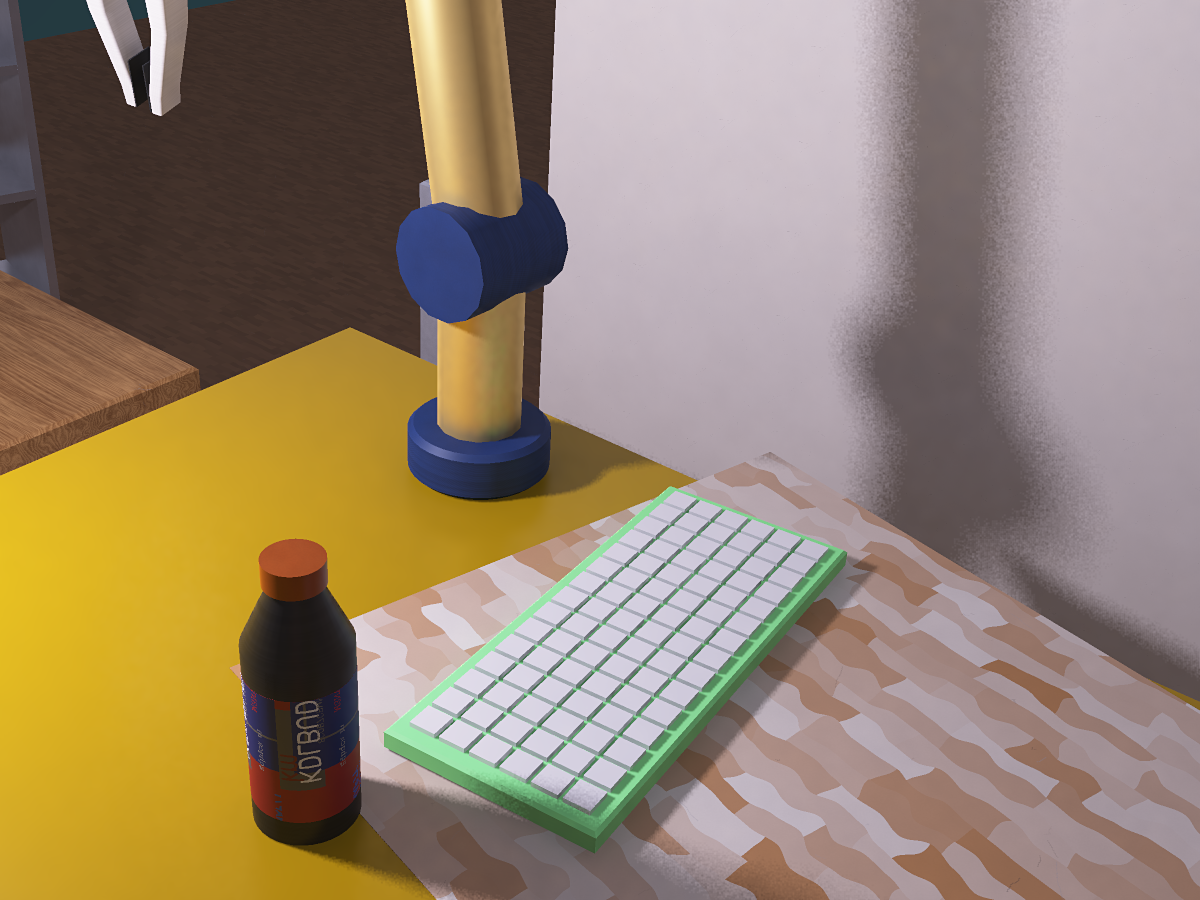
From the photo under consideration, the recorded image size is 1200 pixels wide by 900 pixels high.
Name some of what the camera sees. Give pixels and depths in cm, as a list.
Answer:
- keyboard (618, 665): 80.8 cm

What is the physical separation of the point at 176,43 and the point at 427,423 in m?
0.336

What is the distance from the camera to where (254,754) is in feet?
2.245

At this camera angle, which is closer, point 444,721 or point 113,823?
point 113,823

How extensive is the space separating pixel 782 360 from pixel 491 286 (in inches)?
16.96

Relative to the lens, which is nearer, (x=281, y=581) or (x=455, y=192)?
(x=281, y=581)

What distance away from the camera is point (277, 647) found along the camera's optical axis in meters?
0.649

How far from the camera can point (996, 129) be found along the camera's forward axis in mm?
1064

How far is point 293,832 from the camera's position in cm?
69.8

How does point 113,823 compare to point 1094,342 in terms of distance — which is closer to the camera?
point 113,823

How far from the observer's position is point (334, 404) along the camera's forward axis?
1.078 metres

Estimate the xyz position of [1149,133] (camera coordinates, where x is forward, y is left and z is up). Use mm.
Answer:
(998, -375, 216)

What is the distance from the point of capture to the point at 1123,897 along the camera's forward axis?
27.74 inches

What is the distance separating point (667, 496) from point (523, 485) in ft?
0.319

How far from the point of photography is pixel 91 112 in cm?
445.7

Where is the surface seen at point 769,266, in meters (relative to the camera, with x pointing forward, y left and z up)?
(1.234, -0.143, 0.155)

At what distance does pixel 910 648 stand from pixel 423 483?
339mm

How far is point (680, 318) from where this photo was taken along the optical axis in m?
1.316
